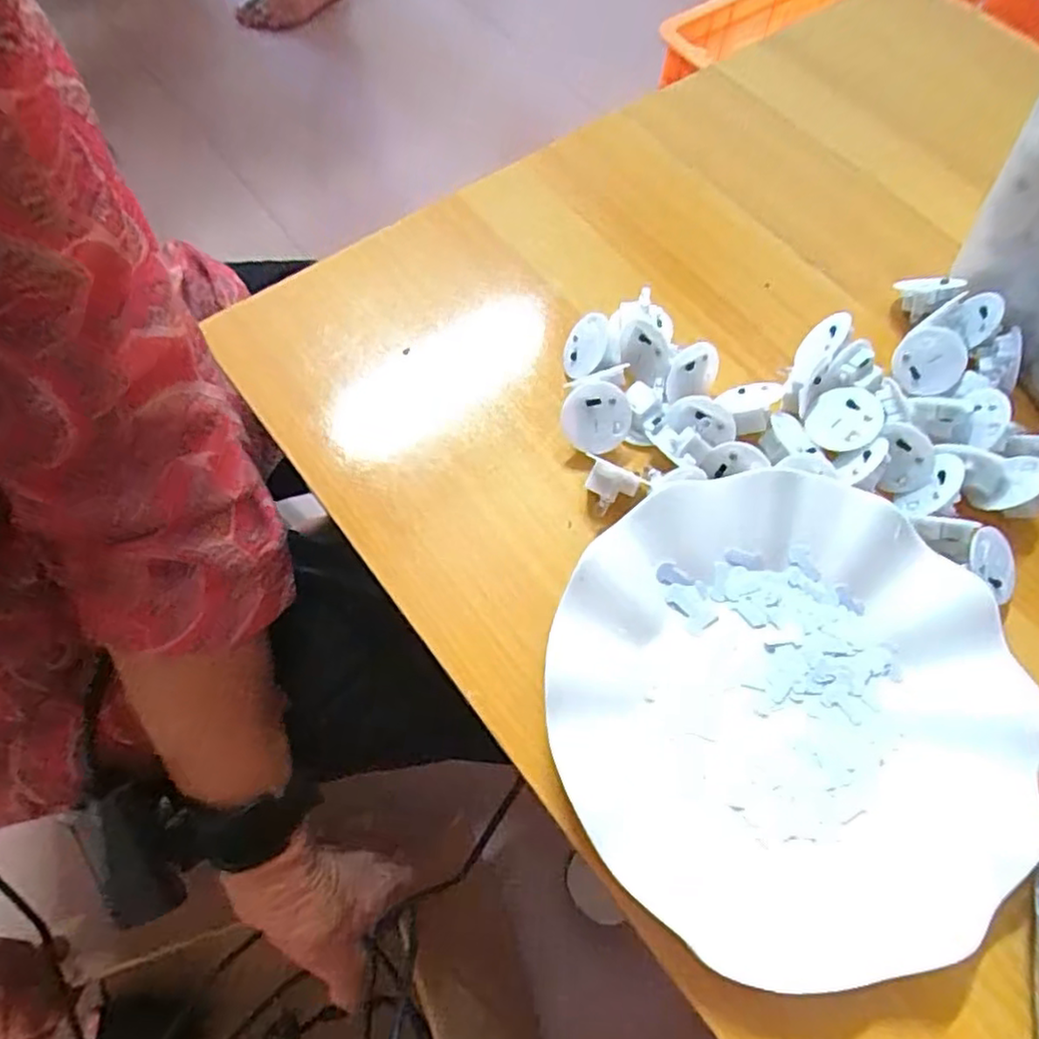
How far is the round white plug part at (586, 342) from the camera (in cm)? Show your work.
Edges: (596, 312), (577, 380)
True size ≈ 3.5 cm
Size in the image = √((596 − 577)² + (380 − 312)²) = 71 px
Focal length ≈ 680 px
Distance = focal length × true size / size in the image = 680 × 3.5 / 71 = 33.5 cm
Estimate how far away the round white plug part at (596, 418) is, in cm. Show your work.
Edges: (595, 379), (595, 456)
True size ≈ 3.6 cm
Size in the image = 456 − 379 = 77 px
Distance = focal length × true size / size in the image = 680 × 3.6 / 77 = 31.8 cm
